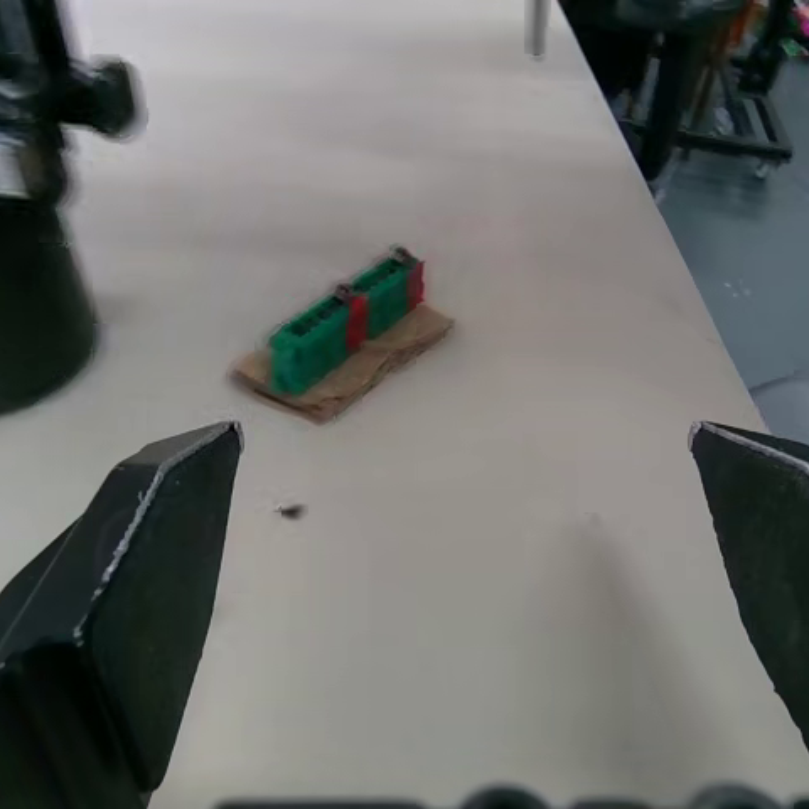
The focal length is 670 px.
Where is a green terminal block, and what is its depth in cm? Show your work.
Position in the image: (312, 344)
Edges: (326, 297), (360, 343)
Span in the image = √((360 - 326)² + (343 - 297)²) = 57 px
Physical span ≈ 1.3 cm
Distance from the camera = focal length · physical span / span in the image = 670 · 1.3 / 57 = 15.3 cm
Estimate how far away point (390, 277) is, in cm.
16.6
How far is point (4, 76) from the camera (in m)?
0.106
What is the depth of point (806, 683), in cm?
7.3
